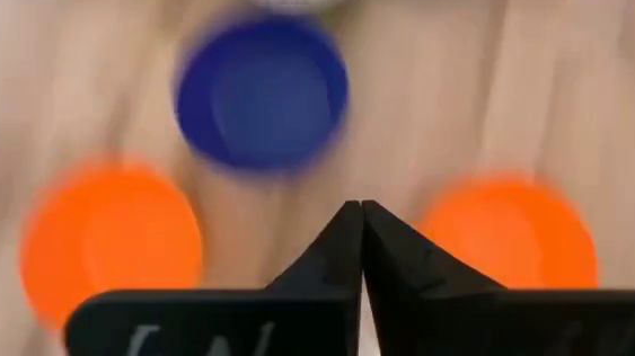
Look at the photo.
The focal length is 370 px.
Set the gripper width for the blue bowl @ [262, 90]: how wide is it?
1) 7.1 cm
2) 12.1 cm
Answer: 2) 12.1 cm
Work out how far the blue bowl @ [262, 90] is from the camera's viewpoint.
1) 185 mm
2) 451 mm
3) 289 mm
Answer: 3) 289 mm
